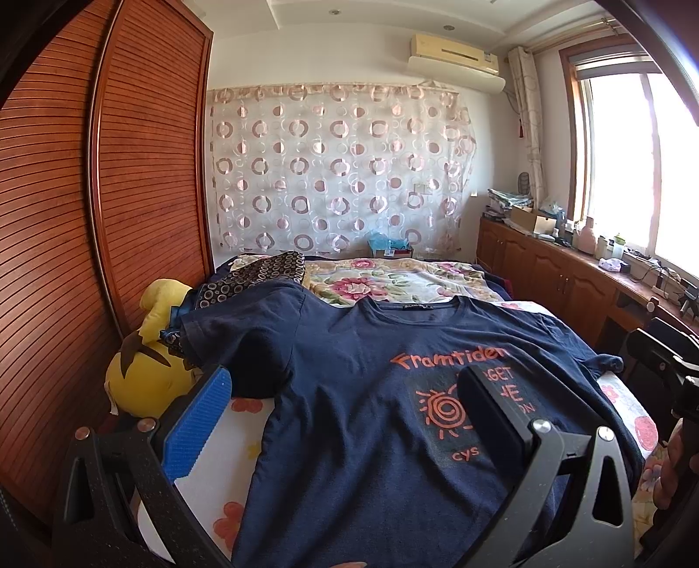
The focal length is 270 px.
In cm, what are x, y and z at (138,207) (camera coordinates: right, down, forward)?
(-64.8, -27.5, 64.0)

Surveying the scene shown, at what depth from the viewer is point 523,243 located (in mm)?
1503

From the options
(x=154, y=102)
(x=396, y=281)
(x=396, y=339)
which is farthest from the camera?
(x=396, y=281)

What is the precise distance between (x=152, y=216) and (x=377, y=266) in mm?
1104

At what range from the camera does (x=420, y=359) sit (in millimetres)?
335

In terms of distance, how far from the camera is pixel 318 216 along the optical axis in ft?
6.548

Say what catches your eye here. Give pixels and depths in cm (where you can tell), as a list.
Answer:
- navy T-shirt (350, 393): 28.1 cm
- wooden wardrobe (88, 219)
- yellow plush toy (149, 363): 39.6 cm
- flowered quilt (393, 284): 123.1 cm
- dark patterned cloth (258, 275)

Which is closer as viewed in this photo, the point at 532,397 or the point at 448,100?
the point at 532,397

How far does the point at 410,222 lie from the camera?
2.032m

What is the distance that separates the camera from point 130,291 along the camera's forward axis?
2.060ft

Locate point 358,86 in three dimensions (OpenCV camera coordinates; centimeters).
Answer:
(11.8, -155.8, 157.9)

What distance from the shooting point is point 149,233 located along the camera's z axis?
720 millimetres

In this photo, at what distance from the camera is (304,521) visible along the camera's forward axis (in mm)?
149

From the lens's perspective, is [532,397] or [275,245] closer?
[532,397]

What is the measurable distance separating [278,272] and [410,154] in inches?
71.17

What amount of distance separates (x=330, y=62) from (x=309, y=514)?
235.0cm

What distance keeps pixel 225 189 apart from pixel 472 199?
1.991 m

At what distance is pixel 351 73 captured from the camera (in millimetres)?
1532
